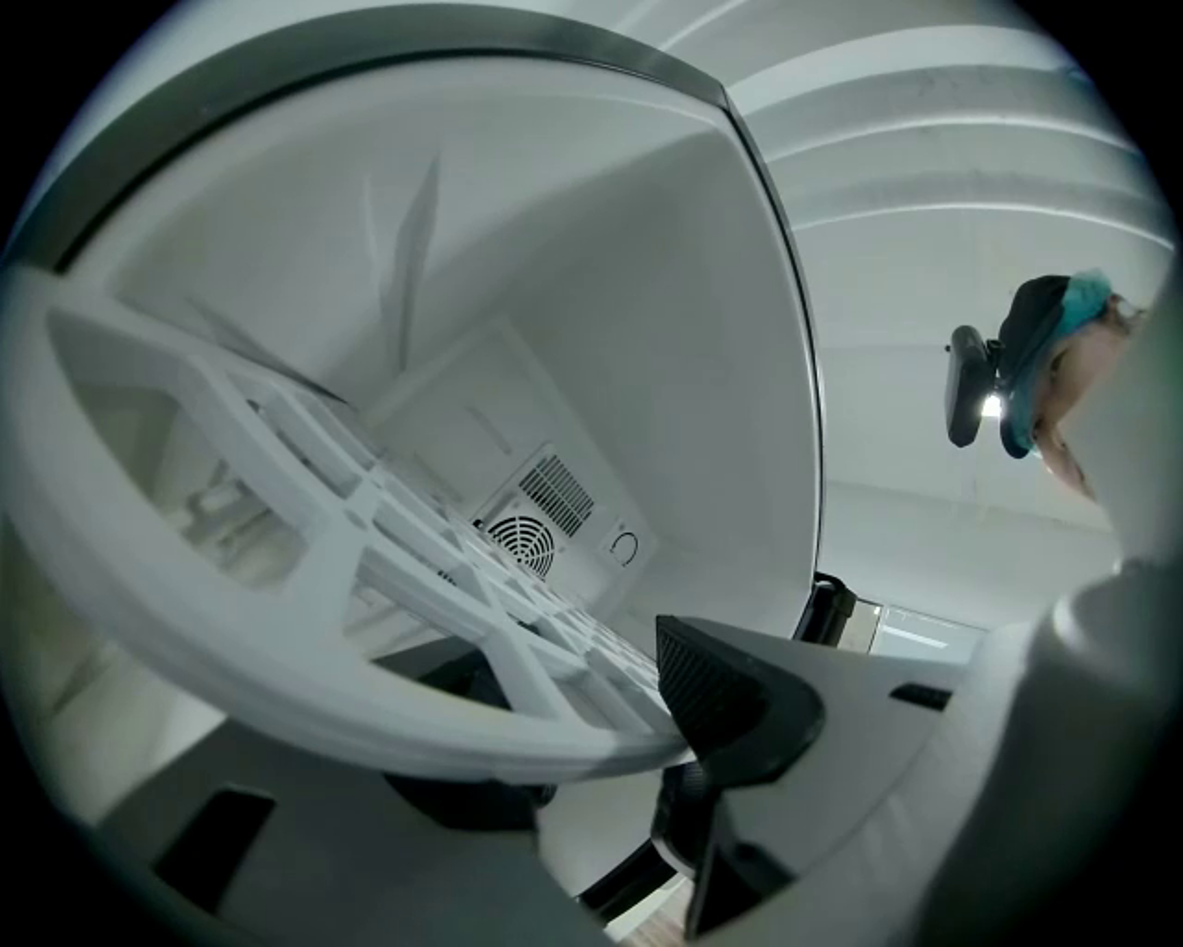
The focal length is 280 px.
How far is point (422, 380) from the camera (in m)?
0.18
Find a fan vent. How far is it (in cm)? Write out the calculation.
Pixel: (548, 485)
Edges: (544, 509), (576, 479)
Size in pixels = sqrt((576 - 544)^2 + (509 - 479)^2) = 44 px
True size: about 4.5 cm
Distance from the camera = focal length * true size / size in pixels = 280 * 4.5 / 44 = 28.6 cm
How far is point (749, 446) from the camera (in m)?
0.16
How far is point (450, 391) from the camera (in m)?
0.20
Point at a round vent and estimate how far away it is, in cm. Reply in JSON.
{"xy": [524, 537], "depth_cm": 25.1}
